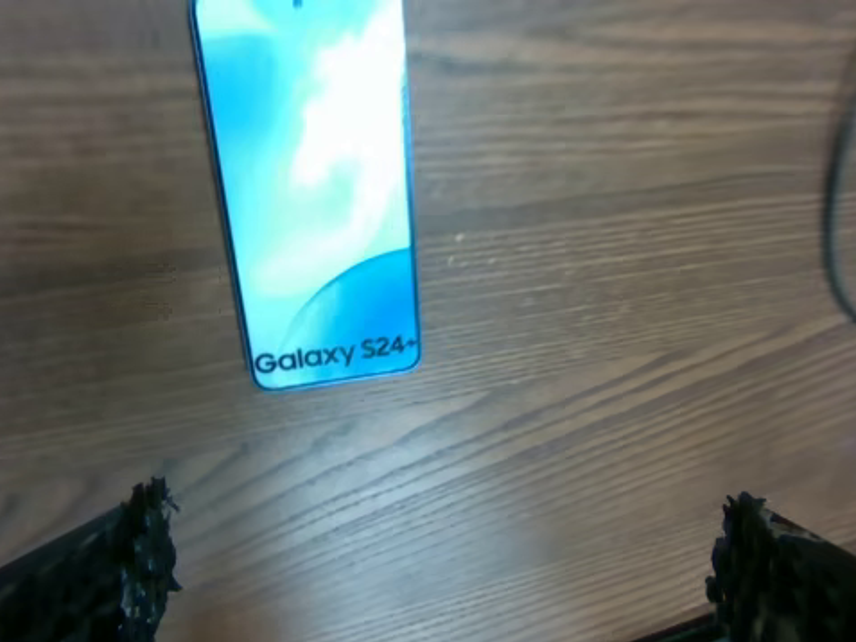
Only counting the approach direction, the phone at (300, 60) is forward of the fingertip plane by 0.166m.
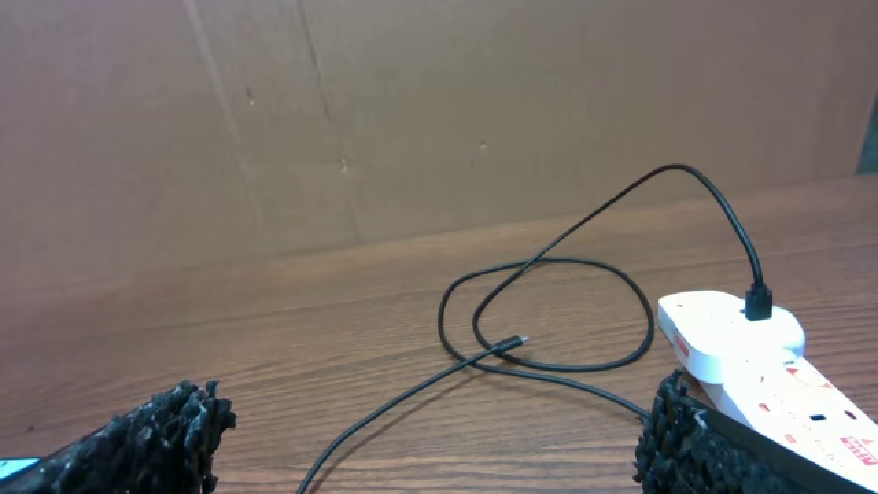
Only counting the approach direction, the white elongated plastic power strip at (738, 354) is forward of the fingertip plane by 0.143m.
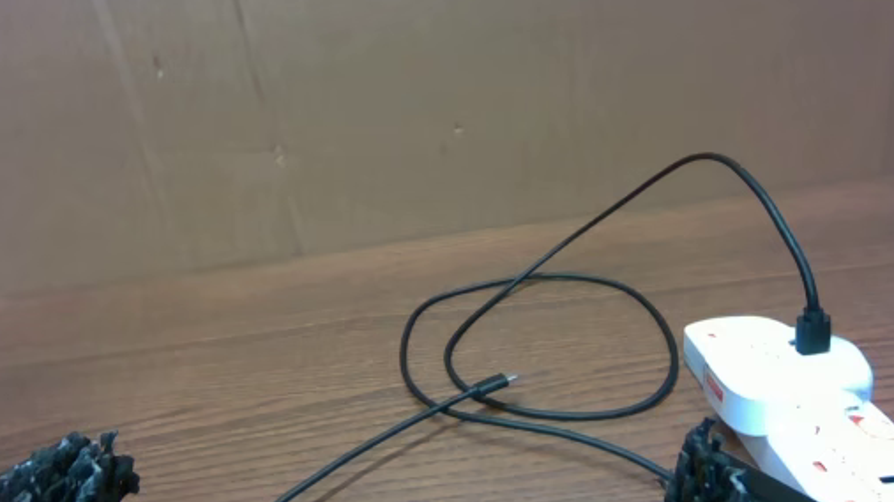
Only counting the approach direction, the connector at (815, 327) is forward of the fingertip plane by 0.162m.
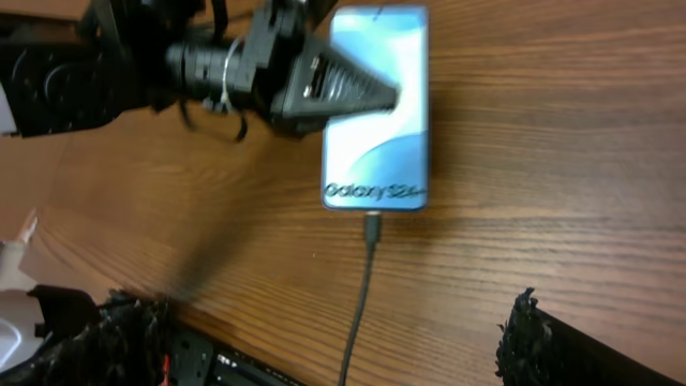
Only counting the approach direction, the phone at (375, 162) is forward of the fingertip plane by 0.163m.
